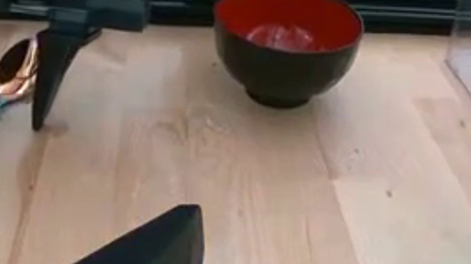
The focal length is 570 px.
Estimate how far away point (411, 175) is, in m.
0.405
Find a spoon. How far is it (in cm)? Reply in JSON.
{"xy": [13, 74], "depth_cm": 41.8}
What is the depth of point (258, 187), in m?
0.373
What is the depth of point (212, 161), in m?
0.386
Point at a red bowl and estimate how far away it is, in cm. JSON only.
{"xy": [288, 29], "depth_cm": 47.9}
